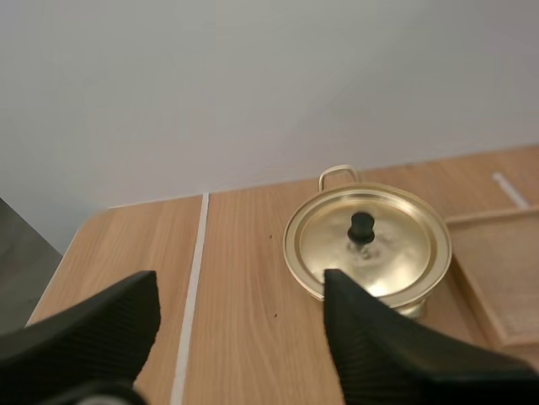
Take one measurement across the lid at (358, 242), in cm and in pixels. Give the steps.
True size ≈ 16.6 cm
Endpoints: (294, 214), (440, 279)
Apparent size = √((440 - 294)² + (279 - 214)²) = 160 px
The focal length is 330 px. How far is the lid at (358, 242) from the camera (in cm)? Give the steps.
Depth = focal length · true size / apparent size = 330 · 16.6 / 160 = 34.2 cm
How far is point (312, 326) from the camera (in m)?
0.36
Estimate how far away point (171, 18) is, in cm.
37.4
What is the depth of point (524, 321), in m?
0.32
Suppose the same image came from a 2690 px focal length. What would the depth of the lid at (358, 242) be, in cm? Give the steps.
Depth = focal length · true size / apparent size = 2690 · 16.6 / 160 = 279.1 cm
